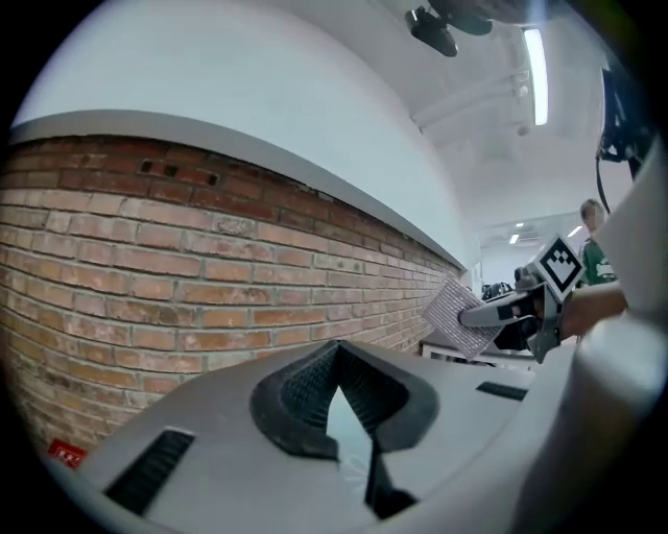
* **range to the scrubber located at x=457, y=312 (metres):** 0.197
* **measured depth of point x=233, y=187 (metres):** 0.357
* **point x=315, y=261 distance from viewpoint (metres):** 0.506
